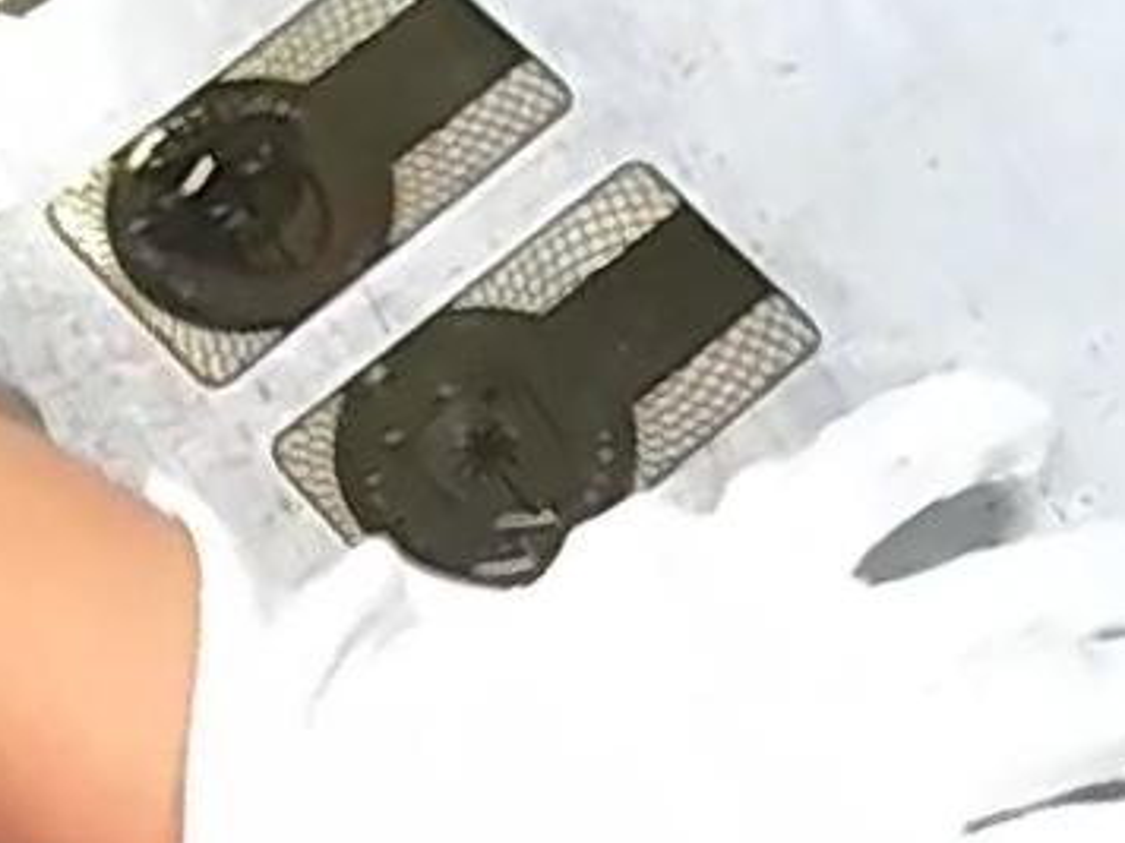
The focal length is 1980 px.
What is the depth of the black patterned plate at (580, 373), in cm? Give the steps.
Opposite edges: (342, 538), (728, 239)
Actual size ≈ 8.4 cm
Size in pixels = √((728 - 342)² + (538 - 239)²) = 488 px
Depth = focal length · actual size / size in pixels = 1980 · 8.4 / 488 = 34.1 cm
